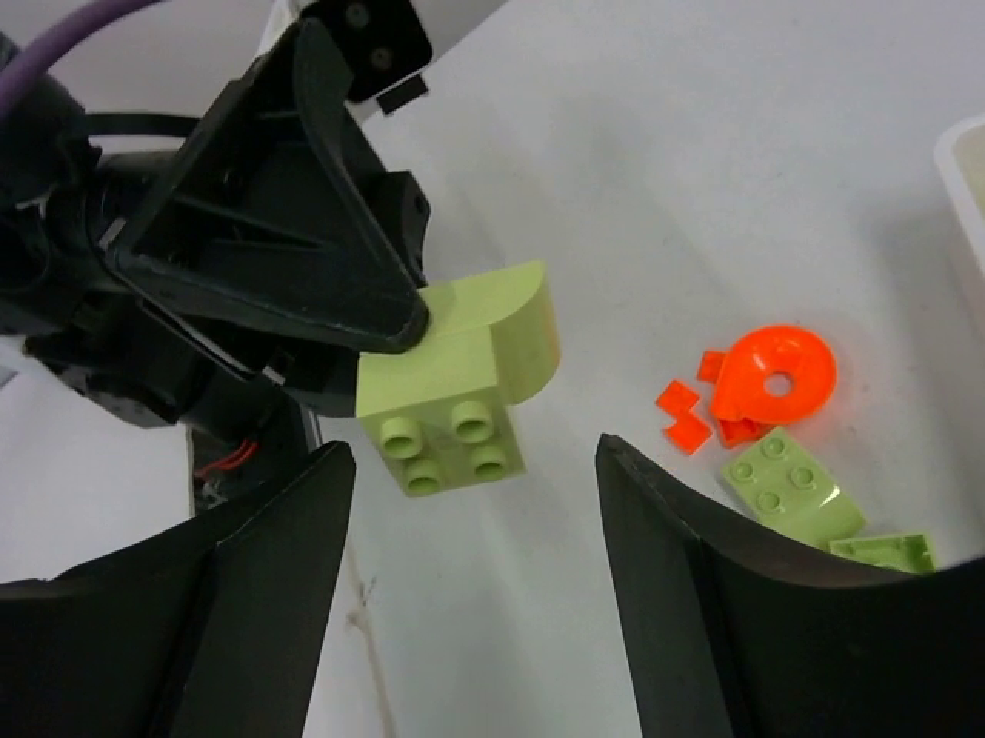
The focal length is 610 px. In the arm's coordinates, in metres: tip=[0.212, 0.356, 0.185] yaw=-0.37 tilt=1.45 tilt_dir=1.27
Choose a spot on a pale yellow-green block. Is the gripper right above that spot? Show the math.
Pale yellow-green block: pixel (433, 403)
Going straight down, the gripper lands at: (474, 451)
Offset right in the picture ≈ 0.001 m
Offset up in the picture ≈ 0.004 m
Picture right, in the arm's axes = (cos(yaw), sin(yaw)) = (cos(-0.37), sin(-0.37)) = (0.932, -0.362)
Picture up, in the arm's axes = (-sin(yaw), cos(yaw)) = (0.362, 0.932)
Move = offset right · picture right + offset up · picture up = 0.001 · (0.932, -0.362) + 0.004 · (0.362, 0.932) = (0.002, 0.003) m
Goal = tip + move = (0.212, 0.356) + (0.002, 0.003) = (0.214, 0.359) m
Length of the move = √(0.002² + 0.003²) = 0.004 m
Lined up (within 0.02 m)? 0.004 < 0.02, so yes
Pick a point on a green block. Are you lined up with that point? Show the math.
Green block: pixel (791, 492)
Going straight down, the gripper lands at: (474, 451)
Offset right in the picture ≈ 0.065 m
Offset up in the picture ≈ 0.024 m (as if seen from straight overhead; perspective puts the point's pixel below the landing spot)
Picture right, in the arm's axes = (cos(yaw), sin(yaw)) = (cos(-0.37), sin(-0.37)) = (0.932, -0.362)
Picture up, in the arm's axes = (-sin(yaw), cos(yaw)) = (0.362, 0.932)
Move = offset right · picture right + offset up · picture up = 0.065 · (0.932, -0.362) + 0.024 · (0.362, 0.932) = (0.069, -0.001) m
Goal = tip + move = (0.212, 0.356) + (0.069, -0.001) = (0.281, 0.355) m
Length of the move = √(0.069² + (-0.001)²) = 0.069 m
Lined up (within 0.02 m)? 0.069 ≥ 0.02, so no
